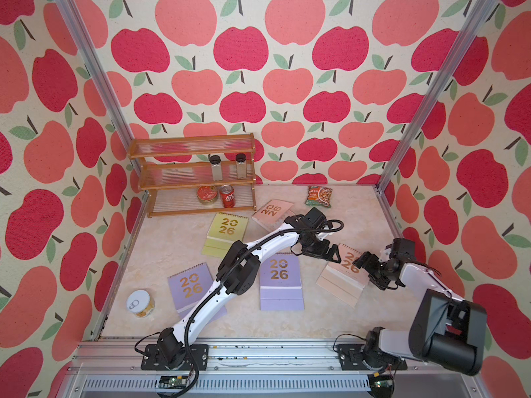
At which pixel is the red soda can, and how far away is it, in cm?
(227, 190), 104.7 cm
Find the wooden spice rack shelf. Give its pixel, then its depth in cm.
(208, 174), 100.8 cm
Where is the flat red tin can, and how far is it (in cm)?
(206, 194), 112.8 cm
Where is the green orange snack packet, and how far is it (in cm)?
(316, 195), 115.9 cm
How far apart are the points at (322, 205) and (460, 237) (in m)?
0.497
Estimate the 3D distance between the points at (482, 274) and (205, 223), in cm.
96.5
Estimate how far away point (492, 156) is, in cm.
68.2
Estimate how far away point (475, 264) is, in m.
0.743
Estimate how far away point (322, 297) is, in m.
0.872
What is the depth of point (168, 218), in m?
1.101
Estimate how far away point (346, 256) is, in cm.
96.3
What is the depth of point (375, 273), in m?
0.796
